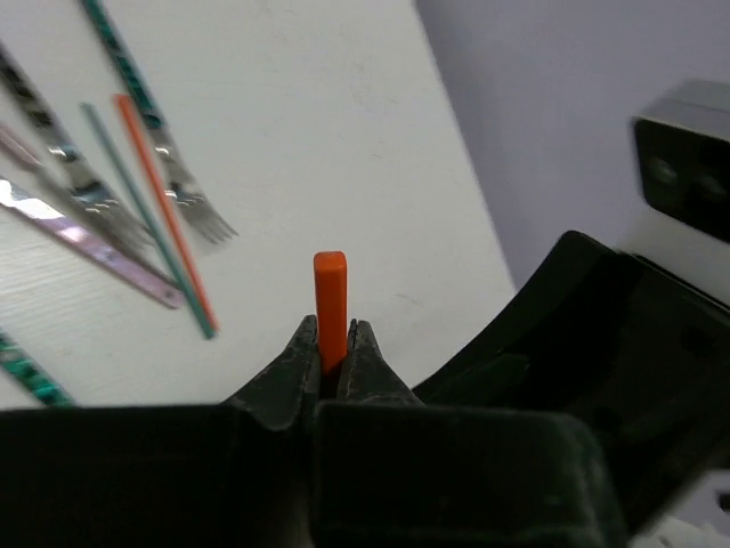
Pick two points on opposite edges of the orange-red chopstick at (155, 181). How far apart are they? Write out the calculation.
True size ≈ 18.7 cm
Edge pixels: (121, 95), (214, 329)
Apparent size = √((214 − 121)² + (329 − 95)²) = 252 px
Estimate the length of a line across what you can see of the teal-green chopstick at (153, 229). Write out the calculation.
True size ≈ 18.9 cm
Edge pixels: (85, 102), (212, 336)
Apparent size = √((212 − 85)² + (336 − 102)²) = 266 px
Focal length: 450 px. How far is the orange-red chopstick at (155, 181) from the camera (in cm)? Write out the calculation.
Distance = focal length × true size / apparent size = 450 × 18.7 / 252 = 33.4 cm
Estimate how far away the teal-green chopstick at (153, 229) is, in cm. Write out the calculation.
Distance = focal length × true size / apparent size = 450 × 18.9 / 266 = 32.0 cm
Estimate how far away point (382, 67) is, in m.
0.543
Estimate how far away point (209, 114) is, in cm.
37.5
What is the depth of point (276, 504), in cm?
5.7
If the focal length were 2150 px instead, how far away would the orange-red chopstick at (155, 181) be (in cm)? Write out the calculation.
Distance = focal length × true size / apparent size = 2150 × 18.7 / 252 = 159.5 cm
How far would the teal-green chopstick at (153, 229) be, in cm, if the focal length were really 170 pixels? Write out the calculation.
Distance = focal length × true size / apparent size = 170 × 18.9 / 266 = 12.1 cm
